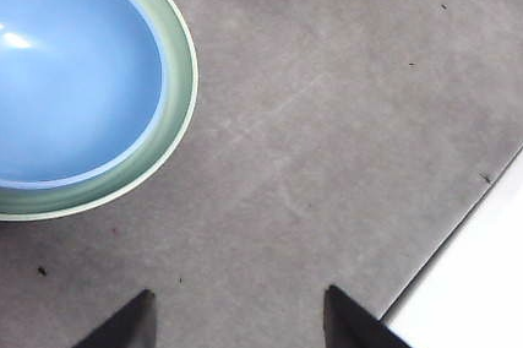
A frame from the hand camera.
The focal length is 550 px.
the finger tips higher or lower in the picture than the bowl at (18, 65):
lower
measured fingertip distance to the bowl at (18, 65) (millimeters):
261
